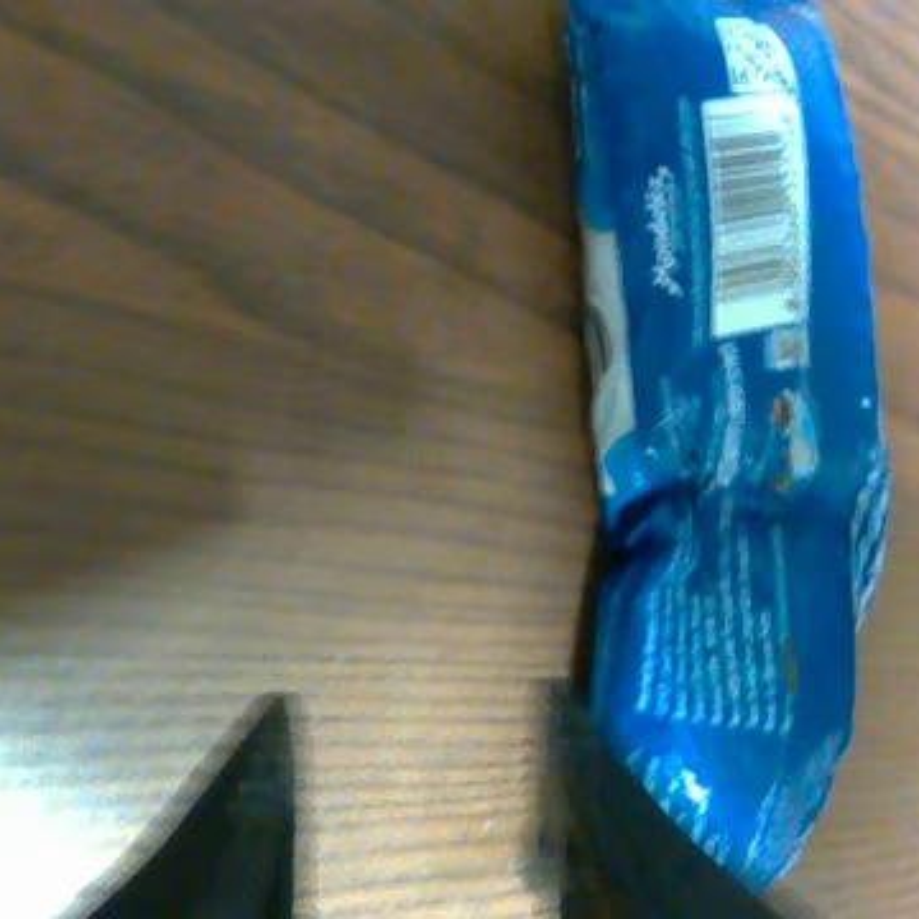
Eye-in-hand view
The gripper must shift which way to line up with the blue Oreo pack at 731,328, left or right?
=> right
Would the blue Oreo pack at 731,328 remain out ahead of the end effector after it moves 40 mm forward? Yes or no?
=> Yes.
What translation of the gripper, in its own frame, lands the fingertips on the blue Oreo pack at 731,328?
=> Right by 52 mm, up by 35 mm and forward by 56 mm.
